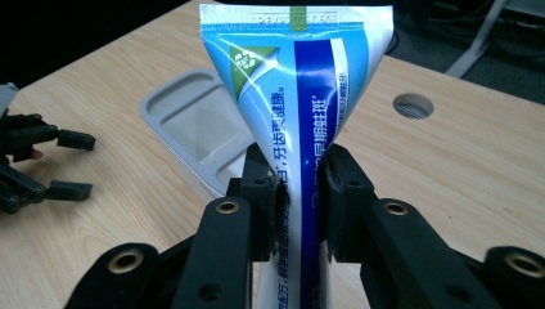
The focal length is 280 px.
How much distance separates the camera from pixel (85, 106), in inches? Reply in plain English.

17.1 inches from the camera.

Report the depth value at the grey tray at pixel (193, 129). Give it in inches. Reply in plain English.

It's roughly 9.6 inches from the lens.

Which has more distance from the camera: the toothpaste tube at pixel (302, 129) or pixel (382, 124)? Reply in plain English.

Pixel (382, 124) is farther.

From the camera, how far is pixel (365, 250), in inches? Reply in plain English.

2.9 inches, roughly.

